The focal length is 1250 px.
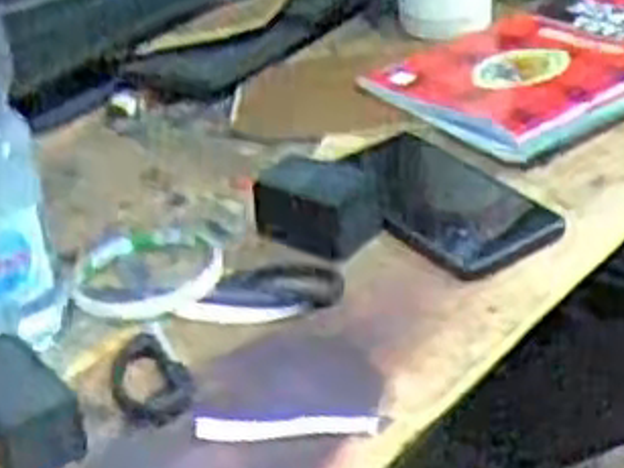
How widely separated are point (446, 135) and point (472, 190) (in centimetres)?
7.3

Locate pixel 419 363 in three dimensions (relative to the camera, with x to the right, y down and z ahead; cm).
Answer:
(5.5, 6.6, 64.2)

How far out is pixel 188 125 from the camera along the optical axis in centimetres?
88.1

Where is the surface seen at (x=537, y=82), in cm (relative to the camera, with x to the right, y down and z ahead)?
(15.2, -10.2, 83.5)

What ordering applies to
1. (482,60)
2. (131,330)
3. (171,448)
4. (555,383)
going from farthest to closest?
(555,383)
(482,60)
(131,330)
(171,448)

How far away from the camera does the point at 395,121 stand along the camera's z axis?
844 millimetres

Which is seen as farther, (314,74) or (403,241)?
(314,74)

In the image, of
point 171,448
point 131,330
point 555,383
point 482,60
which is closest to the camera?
point 171,448

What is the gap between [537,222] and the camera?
720 millimetres

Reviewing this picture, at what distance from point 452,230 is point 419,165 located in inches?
2.11

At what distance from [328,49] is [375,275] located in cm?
28.9

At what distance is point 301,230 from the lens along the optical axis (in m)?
0.728

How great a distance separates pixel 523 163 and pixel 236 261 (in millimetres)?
193

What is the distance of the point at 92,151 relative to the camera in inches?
34.39

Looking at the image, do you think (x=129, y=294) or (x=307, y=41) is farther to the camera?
(x=307, y=41)

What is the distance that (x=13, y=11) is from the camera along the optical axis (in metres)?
1.040

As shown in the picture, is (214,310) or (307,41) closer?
(214,310)

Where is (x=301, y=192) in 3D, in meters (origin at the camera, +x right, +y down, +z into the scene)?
(-0.005, -0.024, 0.719)

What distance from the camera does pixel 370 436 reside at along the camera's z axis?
0.604m

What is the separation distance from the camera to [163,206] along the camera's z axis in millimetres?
794

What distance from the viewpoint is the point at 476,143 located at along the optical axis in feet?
2.593

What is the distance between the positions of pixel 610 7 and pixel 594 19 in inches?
0.84

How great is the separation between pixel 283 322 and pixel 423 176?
0.135 meters
